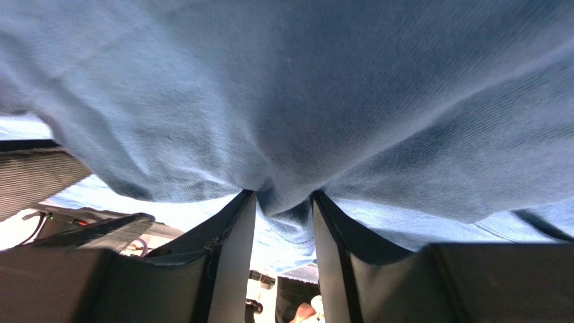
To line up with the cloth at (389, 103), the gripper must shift right.
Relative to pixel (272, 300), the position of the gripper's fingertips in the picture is higher.
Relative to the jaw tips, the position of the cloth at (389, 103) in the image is higher.
